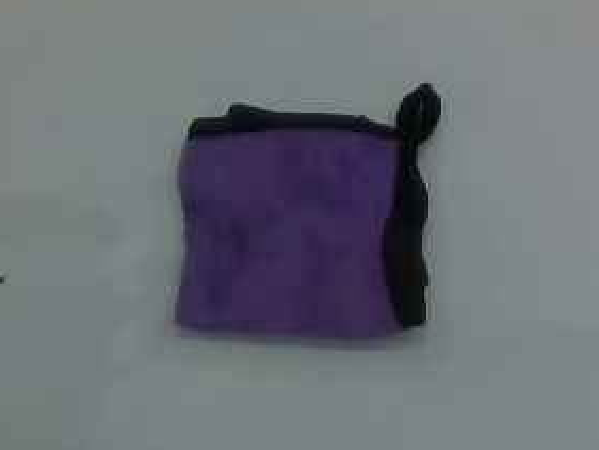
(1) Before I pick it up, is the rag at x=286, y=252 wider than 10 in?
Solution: No
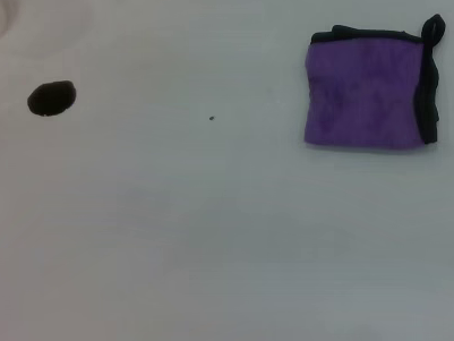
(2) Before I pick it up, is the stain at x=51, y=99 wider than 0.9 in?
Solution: Yes
